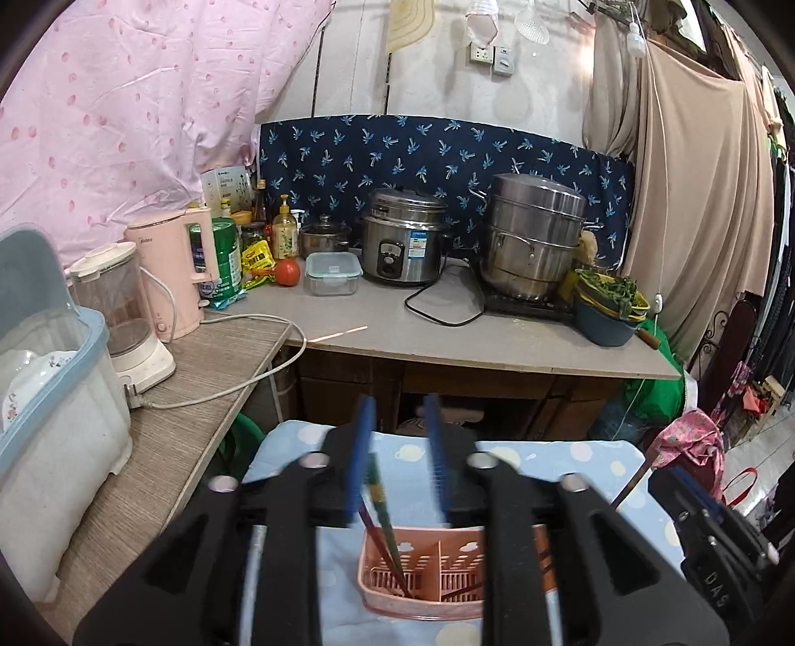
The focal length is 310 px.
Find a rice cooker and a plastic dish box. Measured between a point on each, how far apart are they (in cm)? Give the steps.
Rice cooker: pixel (404, 236), depth ~ 80.4 cm
Plastic dish box: pixel (332, 272), depth ~ 77.5 cm
Difference in the image plane ~ 21.2 cm
Depth difference = 80.4 - 77.5 = 2.9 cm
Total distance = sqrt(difference in the image plane**2 + depth difference**2) = sqrt(21.2**2 + 2.9**2) = 21.4 cm
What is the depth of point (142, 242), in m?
0.397
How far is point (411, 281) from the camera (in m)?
0.875
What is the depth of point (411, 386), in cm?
78.8
